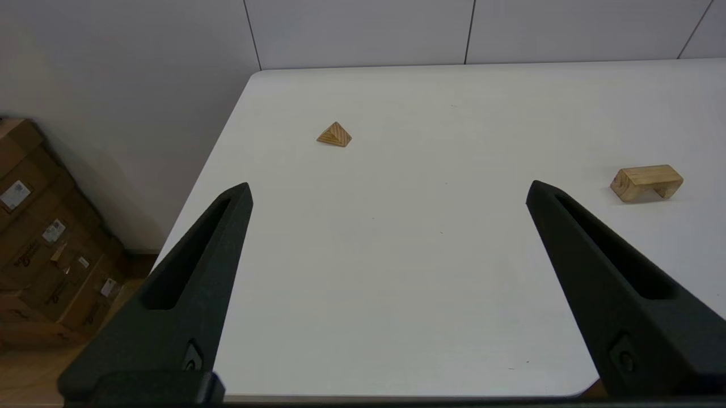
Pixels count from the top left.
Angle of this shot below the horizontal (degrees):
45
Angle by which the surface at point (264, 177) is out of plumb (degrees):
90
